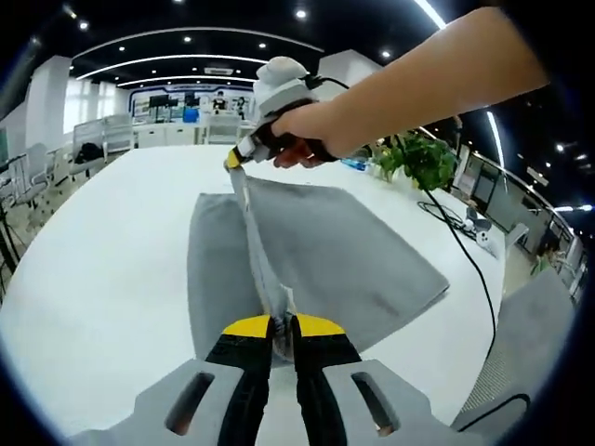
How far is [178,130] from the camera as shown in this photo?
1990 millimetres

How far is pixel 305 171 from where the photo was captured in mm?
687

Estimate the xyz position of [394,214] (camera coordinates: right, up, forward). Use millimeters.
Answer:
(292, 36, 499)

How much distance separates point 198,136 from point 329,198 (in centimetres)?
254.9

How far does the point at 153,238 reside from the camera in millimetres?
232

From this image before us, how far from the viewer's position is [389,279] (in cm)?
25.5

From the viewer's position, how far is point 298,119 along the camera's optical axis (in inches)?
7.32

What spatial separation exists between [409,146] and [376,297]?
2.446ft

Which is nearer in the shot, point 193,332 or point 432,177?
point 193,332

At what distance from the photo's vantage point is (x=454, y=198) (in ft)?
4.166

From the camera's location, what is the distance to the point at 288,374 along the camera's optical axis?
0.128 meters

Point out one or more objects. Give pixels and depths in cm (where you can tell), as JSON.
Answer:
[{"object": "grey rectangular cloth towel", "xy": [316, 251], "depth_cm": 28.5}, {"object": "white round table", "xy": [102, 269]}]

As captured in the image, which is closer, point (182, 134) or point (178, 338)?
point (178, 338)

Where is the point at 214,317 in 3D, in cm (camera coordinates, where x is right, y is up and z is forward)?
(-7.1, -8.5, 16.1)

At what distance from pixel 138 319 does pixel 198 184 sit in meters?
0.355

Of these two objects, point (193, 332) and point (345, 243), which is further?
point (345, 243)

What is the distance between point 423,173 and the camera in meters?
0.647

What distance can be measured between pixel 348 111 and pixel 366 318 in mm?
210
